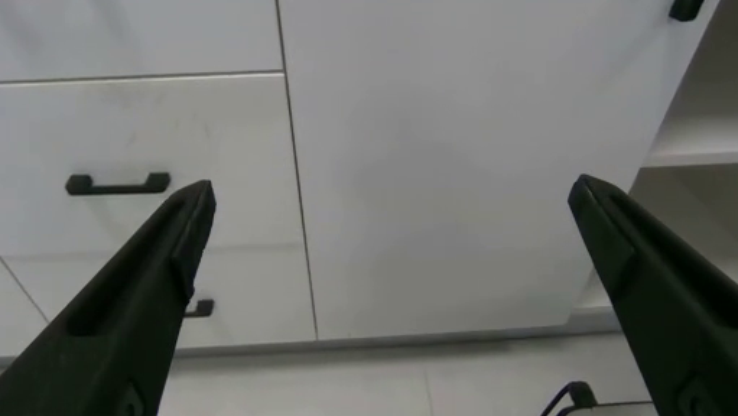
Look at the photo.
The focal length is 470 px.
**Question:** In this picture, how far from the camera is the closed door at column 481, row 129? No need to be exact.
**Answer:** From the lens, the closed door at column 481, row 129 is about 0.50m away.

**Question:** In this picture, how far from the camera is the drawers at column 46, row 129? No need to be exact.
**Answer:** From the lens, the drawers at column 46, row 129 is about 0.46m away.

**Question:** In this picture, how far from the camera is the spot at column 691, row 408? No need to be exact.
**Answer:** From the lens, the spot at column 691, row 408 is about 0.08m away.

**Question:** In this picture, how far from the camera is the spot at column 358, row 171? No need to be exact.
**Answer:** From the lens, the spot at column 358, row 171 is about 0.52m away.

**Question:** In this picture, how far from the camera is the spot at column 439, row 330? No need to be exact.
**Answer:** From the lens, the spot at column 439, row 330 is about 0.71m away.

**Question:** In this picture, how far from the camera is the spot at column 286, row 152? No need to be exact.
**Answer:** From the lens, the spot at column 286, row 152 is about 0.49m away.

